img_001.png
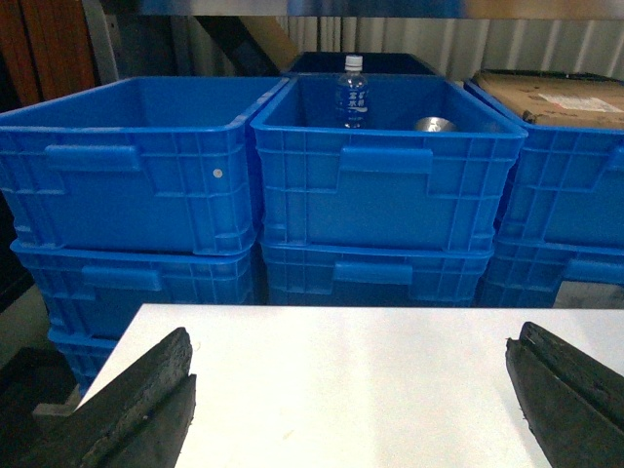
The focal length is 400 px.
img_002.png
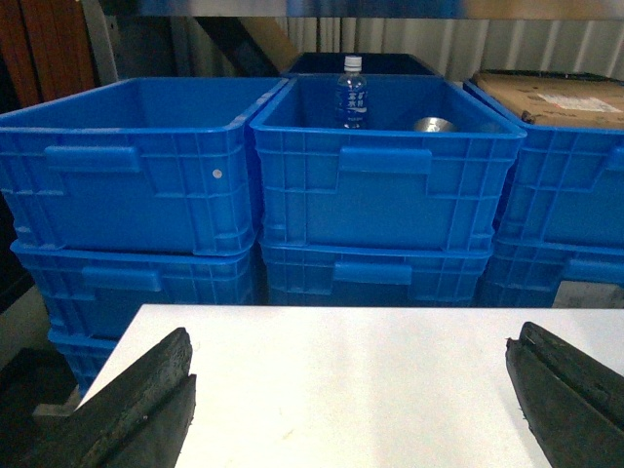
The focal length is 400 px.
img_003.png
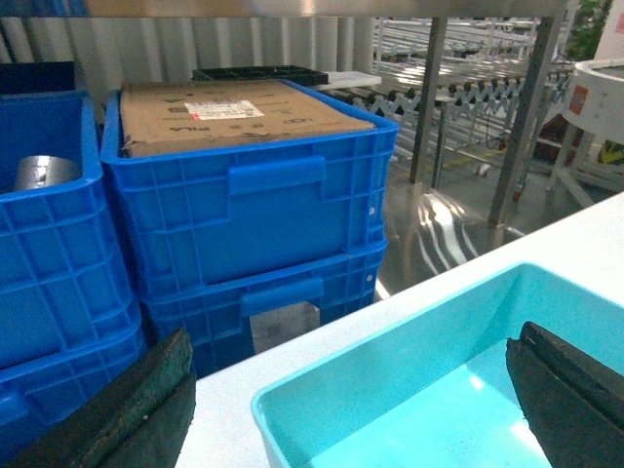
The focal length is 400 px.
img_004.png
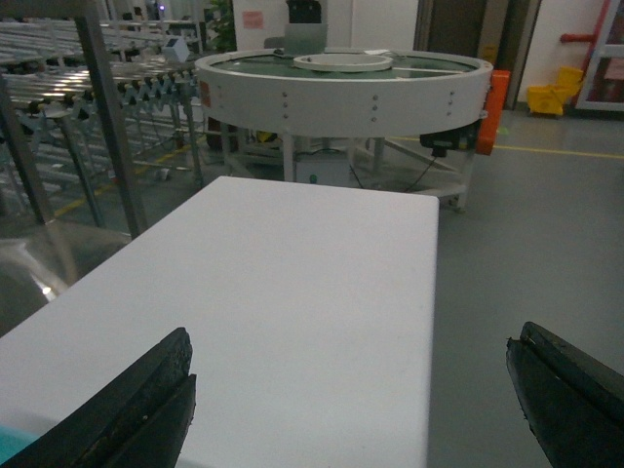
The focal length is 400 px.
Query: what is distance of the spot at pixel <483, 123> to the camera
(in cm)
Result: roughly 205.8 cm
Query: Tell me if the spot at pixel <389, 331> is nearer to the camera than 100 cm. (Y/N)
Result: Y
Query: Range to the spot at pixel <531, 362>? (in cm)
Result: roughly 9.4 cm
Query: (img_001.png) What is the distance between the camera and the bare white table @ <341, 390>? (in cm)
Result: roughly 38.9 cm
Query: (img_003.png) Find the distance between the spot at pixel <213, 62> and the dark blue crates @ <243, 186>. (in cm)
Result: roughly 163.0 cm
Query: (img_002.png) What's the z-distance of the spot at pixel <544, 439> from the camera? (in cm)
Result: roughly 9.5 cm
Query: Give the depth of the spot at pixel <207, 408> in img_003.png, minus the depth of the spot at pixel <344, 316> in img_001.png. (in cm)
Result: -11.3 cm
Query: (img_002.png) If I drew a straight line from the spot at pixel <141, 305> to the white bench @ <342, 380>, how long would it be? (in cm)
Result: roughly 30.1 cm
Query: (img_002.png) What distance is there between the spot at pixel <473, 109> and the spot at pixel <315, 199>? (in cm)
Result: roughly 29.6 cm
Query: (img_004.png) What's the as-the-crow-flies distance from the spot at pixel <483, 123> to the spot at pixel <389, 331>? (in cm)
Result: roughly 191.6 cm
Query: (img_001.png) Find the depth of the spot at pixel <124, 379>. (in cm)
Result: roughly 7.8 cm
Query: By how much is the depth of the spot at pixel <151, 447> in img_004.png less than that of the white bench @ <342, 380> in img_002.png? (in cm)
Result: 31.9 cm
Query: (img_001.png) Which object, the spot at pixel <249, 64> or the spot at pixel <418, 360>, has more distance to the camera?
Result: the spot at pixel <249, 64>
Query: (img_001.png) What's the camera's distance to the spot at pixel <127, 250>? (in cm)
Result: roughly 50.1 cm
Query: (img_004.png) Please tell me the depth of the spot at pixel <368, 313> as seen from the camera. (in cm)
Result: roughly 49.6 cm
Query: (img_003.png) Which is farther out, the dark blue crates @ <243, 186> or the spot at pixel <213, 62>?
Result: the spot at pixel <213, 62>
